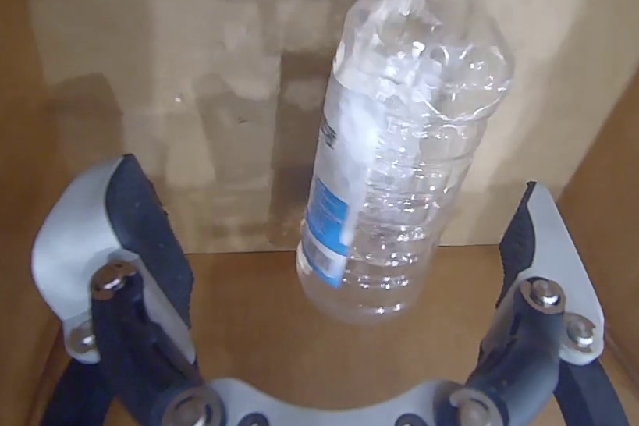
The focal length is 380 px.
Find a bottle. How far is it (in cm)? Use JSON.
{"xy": [420, 77], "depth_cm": 11.2}
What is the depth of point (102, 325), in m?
0.073
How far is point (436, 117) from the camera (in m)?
0.120
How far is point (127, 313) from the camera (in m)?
0.075
